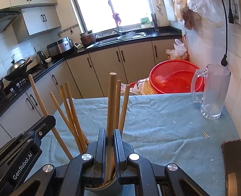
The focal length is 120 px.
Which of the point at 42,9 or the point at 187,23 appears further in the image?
the point at 42,9

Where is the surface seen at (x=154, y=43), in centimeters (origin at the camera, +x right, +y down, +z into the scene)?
(36.1, -56.6, 117.8)

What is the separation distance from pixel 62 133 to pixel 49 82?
3.325ft

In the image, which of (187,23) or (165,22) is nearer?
(187,23)

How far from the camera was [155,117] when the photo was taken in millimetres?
378

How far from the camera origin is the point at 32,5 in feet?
3.249

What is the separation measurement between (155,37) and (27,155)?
1.335 meters

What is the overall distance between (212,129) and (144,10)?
179.2 centimetres

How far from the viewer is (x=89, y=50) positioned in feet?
4.436

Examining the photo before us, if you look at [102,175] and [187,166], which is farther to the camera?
[187,166]

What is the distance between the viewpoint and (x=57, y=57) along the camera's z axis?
1460 mm

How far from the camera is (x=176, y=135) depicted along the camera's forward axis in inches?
12.08

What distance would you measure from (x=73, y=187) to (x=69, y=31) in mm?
2196

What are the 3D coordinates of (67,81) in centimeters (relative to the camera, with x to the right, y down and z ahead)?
(-68.3, -22.1, 149.1)

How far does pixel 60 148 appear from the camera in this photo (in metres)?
0.340

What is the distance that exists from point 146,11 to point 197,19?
3.867ft

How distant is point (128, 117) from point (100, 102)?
155 mm

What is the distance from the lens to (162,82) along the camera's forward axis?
2.660 ft

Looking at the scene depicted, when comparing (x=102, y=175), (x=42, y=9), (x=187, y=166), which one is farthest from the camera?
(x=42, y=9)

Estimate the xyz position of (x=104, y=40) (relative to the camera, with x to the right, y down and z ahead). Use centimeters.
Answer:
(-22.0, -83.7, 165.5)

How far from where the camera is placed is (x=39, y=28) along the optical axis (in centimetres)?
124.0

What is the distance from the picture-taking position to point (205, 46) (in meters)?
0.592

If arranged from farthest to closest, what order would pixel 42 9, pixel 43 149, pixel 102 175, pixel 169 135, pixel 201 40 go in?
pixel 42 9 > pixel 201 40 > pixel 43 149 > pixel 169 135 > pixel 102 175
